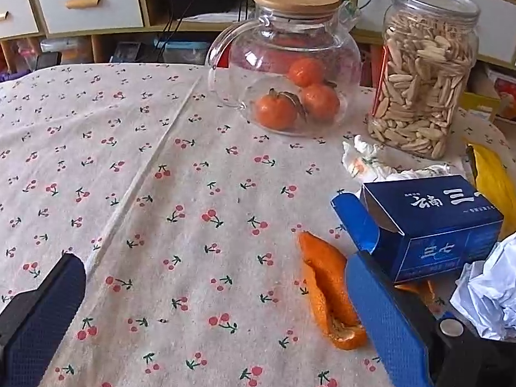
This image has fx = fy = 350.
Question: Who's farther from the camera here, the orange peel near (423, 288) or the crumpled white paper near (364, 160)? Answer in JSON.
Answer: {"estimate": "crumpled white paper"}

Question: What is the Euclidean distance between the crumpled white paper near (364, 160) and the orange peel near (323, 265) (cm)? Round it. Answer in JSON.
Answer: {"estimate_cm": 10}

